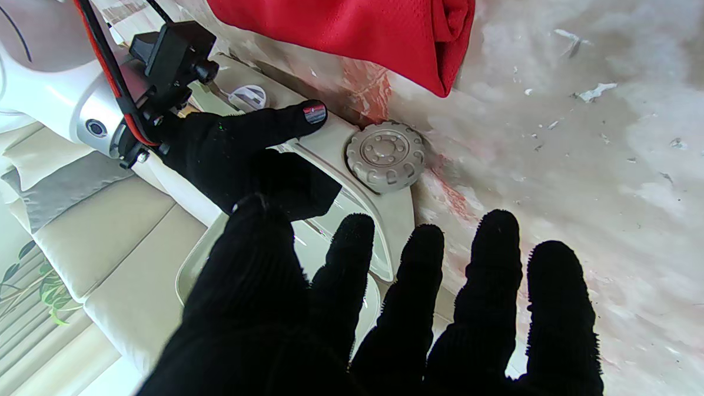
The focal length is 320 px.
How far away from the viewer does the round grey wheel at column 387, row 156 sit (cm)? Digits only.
22.2
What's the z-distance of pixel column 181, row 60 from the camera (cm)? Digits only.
20.3
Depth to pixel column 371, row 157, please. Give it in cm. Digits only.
22.2
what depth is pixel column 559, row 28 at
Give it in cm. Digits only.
12.6
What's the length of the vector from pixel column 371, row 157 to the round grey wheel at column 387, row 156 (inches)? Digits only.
0.4
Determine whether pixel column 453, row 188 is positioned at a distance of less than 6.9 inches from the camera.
Nope.
